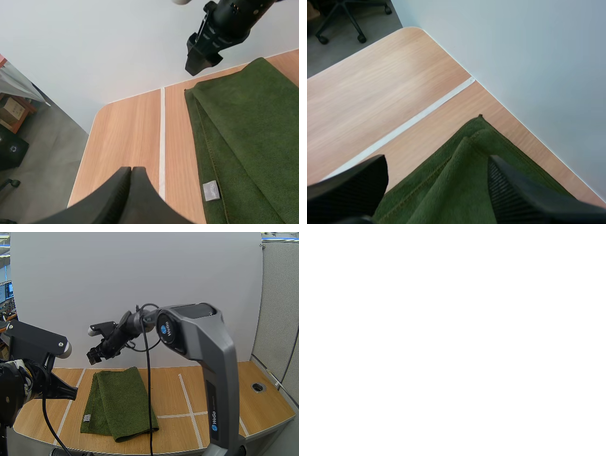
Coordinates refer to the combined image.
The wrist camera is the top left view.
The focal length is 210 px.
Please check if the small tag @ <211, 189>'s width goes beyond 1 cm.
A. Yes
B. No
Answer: A
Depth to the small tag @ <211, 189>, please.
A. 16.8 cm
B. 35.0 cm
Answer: B
